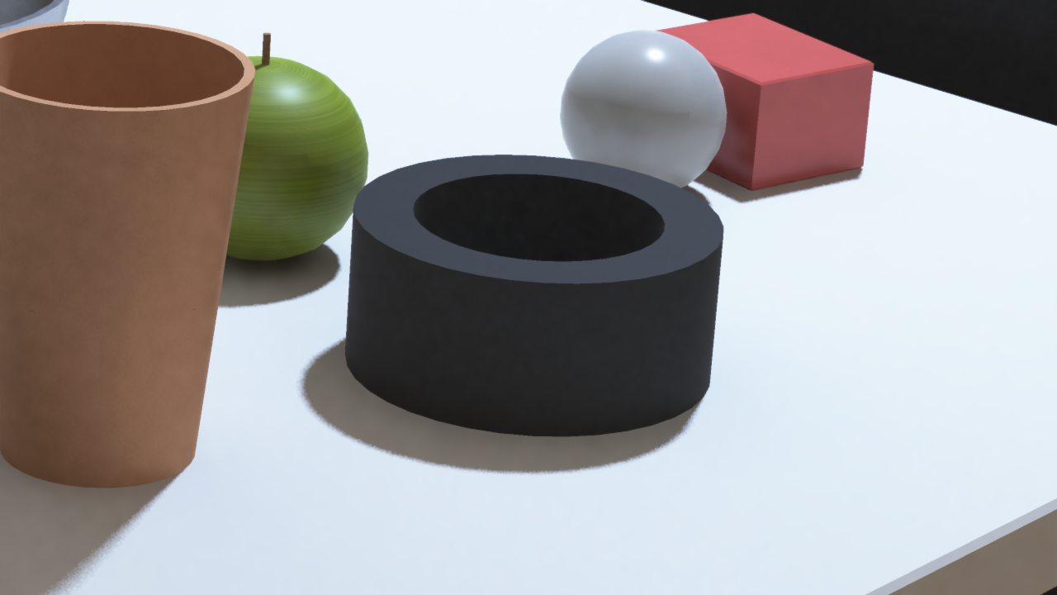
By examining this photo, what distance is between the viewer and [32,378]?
3.704 ft

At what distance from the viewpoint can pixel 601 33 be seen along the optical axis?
1.57 meters

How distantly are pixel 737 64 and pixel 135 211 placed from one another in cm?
36.3

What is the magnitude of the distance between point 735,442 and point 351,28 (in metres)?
0.40

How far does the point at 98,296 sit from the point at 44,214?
27mm

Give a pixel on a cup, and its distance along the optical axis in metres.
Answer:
[112,243], 1.105 metres

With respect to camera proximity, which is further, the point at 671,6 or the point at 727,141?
the point at 671,6

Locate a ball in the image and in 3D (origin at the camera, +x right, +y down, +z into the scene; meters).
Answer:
(645, 107), at (0.039, -0.063, 1.362)

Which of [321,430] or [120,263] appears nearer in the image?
[120,263]

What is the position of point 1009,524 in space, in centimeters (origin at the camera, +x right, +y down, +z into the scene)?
(13.7, 6.4, 116.1)

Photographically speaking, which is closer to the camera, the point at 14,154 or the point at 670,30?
the point at 14,154

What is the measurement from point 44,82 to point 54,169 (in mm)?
65

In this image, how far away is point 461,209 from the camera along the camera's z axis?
126.1 cm

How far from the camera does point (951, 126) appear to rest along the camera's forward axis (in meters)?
1.49

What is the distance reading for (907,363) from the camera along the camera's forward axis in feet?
4.17

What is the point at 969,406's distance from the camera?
1.24m

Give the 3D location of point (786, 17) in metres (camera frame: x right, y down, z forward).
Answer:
(0.104, -0.112, 1.641)

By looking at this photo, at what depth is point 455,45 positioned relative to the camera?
1.54 m

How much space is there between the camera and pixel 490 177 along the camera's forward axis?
4.143ft
